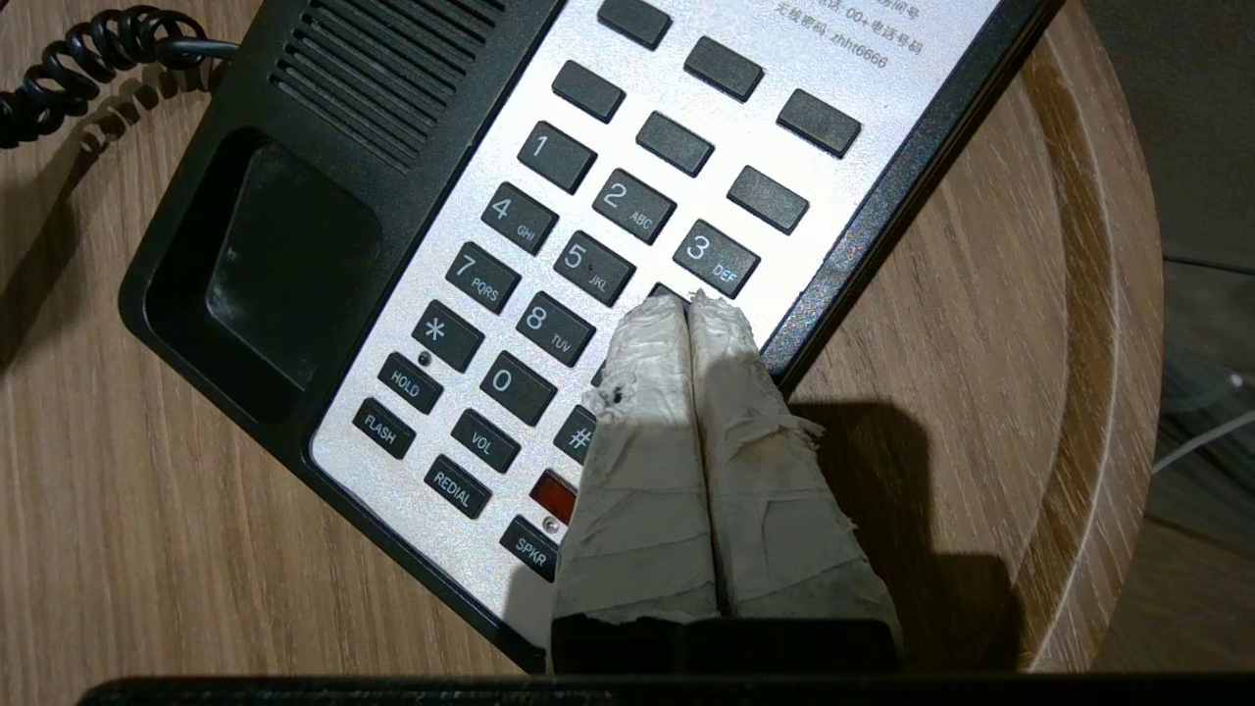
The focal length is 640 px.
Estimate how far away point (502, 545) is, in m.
0.131
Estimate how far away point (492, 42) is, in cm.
13.2
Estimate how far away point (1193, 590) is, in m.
0.627
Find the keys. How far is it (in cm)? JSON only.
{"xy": [588, 265], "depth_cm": 12.7}
